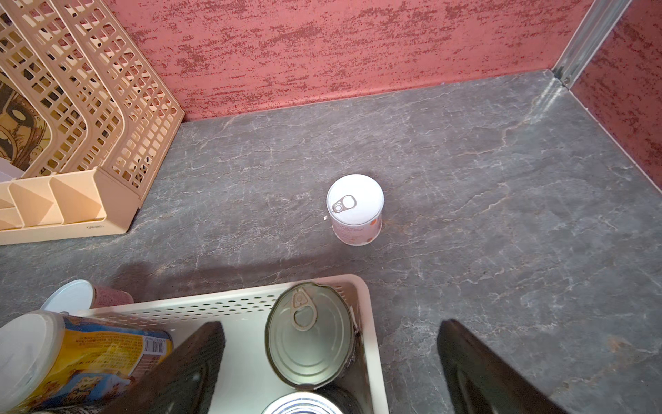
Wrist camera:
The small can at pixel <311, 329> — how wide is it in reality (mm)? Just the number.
75

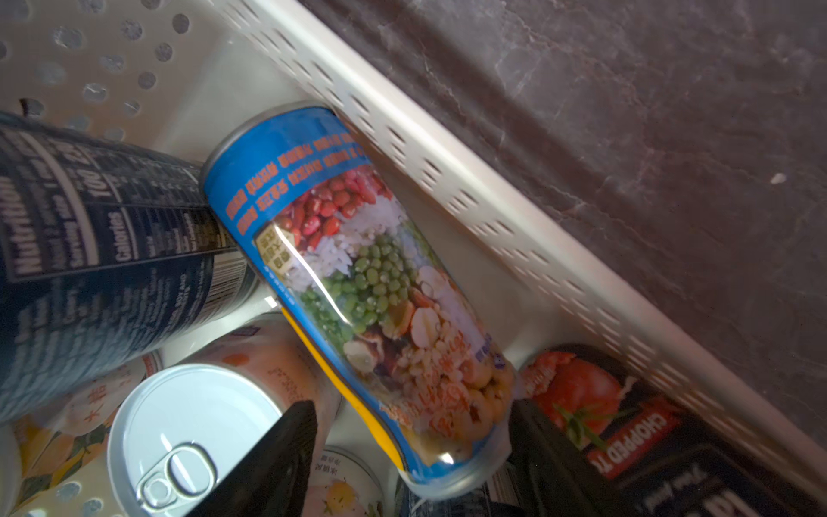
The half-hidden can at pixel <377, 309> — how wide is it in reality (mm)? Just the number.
59

